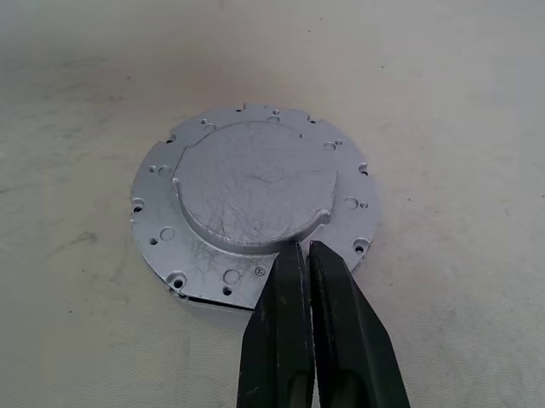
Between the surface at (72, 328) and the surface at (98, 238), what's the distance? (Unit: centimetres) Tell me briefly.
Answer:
About 3.8 centimetres apart.
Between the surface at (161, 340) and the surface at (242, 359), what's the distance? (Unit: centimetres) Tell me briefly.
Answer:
About 7.4 centimetres apart.
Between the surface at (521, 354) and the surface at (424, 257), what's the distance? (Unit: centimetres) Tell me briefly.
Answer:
About 4.5 centimetres apart.
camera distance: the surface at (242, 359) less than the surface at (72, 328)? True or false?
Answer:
true
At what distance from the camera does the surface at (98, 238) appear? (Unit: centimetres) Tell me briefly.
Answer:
The depth is 14.7 centimetres.
